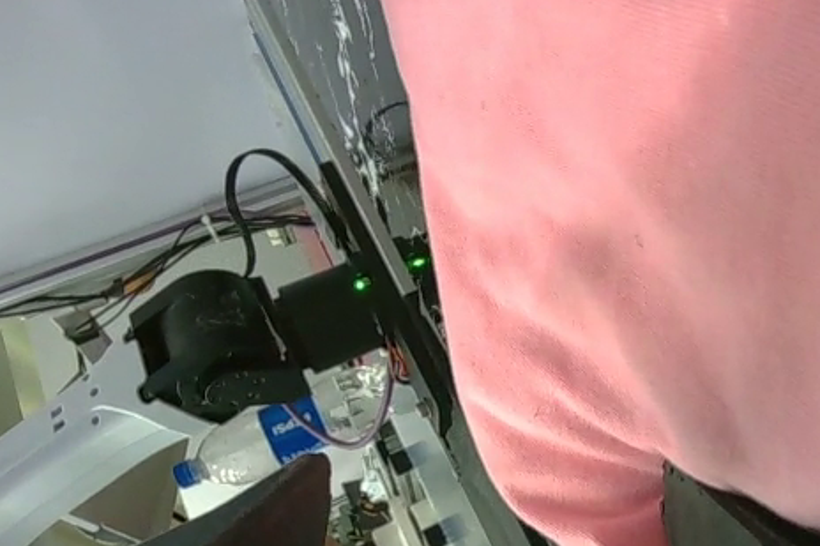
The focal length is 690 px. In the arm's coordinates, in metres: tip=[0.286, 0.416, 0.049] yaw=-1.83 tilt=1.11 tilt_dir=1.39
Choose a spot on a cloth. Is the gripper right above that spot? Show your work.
Cloth: at (739, 181)
Where the gripper would land: (570, 425)
Error right in the image ≈ 0.015 m
Error up in the image ≈ 0.075 m
Image right, in the arm's axes = (cos(yaw), sin(yaw)) = (cos(-1.83), sin(-1.83)) = (-0.256, -0.967)
Image up, in the arm's axes = (-sin(yaw), cos(yaw)) = (0.967, -0.256)
Move = error right · image right + error up · image up = 0.015 · (-0.256, -0.967) + 0.075 · (0.967, -0.256) = (0.069, -0.034) m
Target = tip + move = (0.286, 0.416) + (0.069, -0.034) = (0.355, 0.382) m
Length of the move = √(0.069² + (-0.034)²) = 0.077 m
Lined up (within 0.02 m)? 0.077 ≥ 0.02, so no
